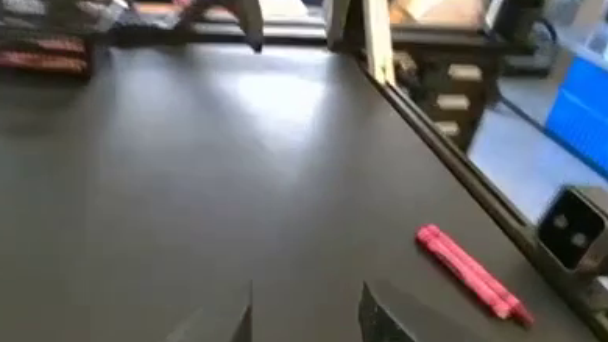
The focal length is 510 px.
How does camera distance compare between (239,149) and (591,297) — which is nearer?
(591,297)

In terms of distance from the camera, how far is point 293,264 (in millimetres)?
320

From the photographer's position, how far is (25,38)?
47.9 centimetres

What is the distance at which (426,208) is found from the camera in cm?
40.2

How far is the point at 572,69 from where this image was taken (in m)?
2.652

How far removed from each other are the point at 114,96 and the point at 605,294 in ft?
1.425

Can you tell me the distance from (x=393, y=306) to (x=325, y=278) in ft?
0.754

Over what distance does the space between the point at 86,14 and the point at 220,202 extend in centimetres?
34.8

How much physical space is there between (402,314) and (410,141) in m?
0.425

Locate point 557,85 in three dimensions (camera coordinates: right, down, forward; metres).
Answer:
(1.519, -0.509, 3.307)

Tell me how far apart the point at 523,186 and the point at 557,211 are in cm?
195.0

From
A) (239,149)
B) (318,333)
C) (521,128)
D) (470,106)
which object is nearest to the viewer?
(318,333)

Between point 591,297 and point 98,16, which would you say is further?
point 98,16

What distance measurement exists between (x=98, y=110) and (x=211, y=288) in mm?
252

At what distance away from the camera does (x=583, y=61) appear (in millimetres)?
2602

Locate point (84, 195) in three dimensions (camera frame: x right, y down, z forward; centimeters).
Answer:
(-15.7, 1.7, 34.5)

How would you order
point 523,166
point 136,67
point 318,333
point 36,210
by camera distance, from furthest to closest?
1. point 523,166
2. point 136,67
3. point 36,210
4. point 318,333

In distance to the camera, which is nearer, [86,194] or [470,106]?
[86,194]

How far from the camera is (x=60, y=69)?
0.499 metres

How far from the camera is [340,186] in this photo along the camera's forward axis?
1.346ft

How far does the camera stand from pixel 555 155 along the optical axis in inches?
97.44

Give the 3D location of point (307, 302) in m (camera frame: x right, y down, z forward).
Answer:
(0.002, 0.077, 0.293)

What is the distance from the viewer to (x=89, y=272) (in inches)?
11.07
